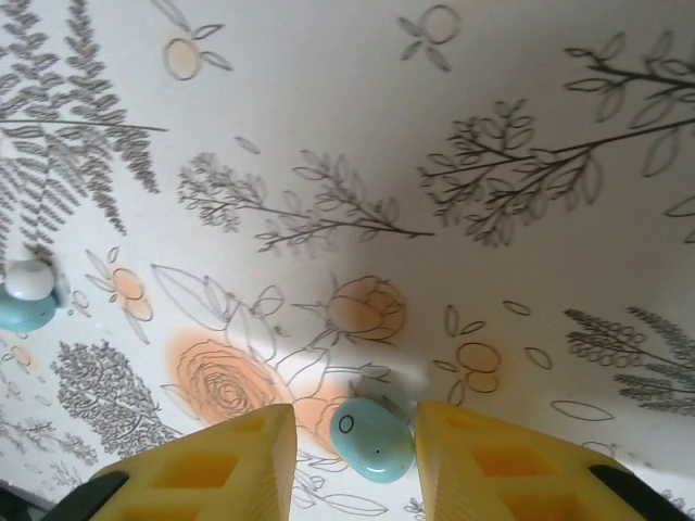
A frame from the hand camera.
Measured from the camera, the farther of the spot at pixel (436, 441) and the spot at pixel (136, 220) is the spot at pixel (136, 220).
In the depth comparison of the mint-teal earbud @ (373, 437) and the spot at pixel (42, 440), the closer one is the mint-teal earbud @ (373, 437).
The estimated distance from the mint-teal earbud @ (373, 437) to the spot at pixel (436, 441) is 2.8 centimetres.
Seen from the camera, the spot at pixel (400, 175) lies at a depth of 8.0 centimetres.
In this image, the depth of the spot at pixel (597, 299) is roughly 7.6 centimetres.
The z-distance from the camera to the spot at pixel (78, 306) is 13.5 centimetres.
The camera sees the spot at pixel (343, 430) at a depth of 10.3 centimetres.
